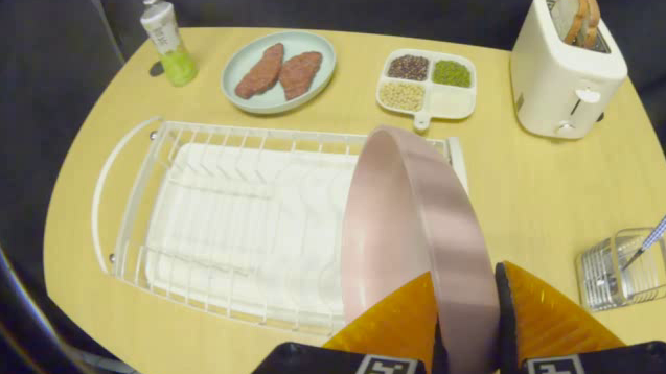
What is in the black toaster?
The toaster is white; it holds bread.
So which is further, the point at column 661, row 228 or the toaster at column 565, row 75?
The toaster
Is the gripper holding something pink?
Yes, a pink dish.
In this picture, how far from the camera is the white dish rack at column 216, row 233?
43.2 cm
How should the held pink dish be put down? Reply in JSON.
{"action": "lower slowly", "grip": "keep firm on the rim", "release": "only once it is supported"}
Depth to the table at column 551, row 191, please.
40.1 cm
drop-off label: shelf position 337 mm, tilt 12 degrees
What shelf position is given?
337 mm
